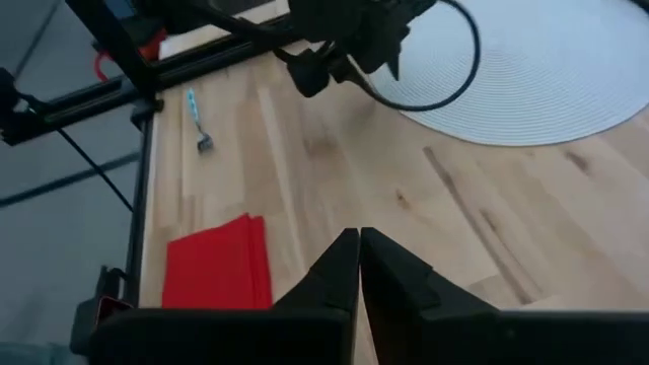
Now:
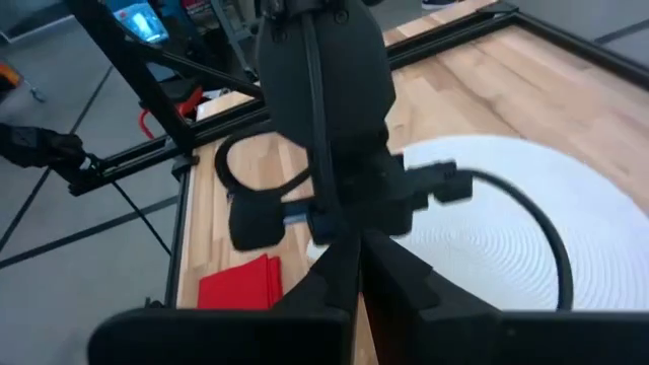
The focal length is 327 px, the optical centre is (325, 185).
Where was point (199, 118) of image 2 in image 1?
[162, 56]
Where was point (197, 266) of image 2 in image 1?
[164, 226]
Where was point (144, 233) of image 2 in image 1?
[102, 192]
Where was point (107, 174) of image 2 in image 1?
[51, 120]
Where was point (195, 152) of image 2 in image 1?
[158, 96]
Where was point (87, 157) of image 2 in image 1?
[23, 98]
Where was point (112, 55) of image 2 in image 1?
out of view
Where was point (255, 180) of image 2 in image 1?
[231, 132]
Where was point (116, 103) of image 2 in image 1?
[64, 46]
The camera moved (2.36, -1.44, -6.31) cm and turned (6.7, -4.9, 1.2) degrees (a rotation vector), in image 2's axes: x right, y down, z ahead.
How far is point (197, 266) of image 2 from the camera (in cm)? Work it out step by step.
Match in image 1: (164, 226)
Lens distortion: small
Corrected for the turn = (164, 226) rotated by (-6.7, 4.9, -1.2) degrees = (196, 266)
Disparity in x = 196 - 197 = -1 px, too small to triangulate
Depth ≈ 47.8 cm
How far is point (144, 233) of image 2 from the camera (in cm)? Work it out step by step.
Match in image 1: (102, 192)
Lens distortion: small
Corrected for the turn = (102, 192) rotated by (-6.7, 4.9, -1.2) degrees = (139, 233)
Disparity in x = 139 - 144 = -5 px, too small to triangulate
Depth ≈ 187.0 cm
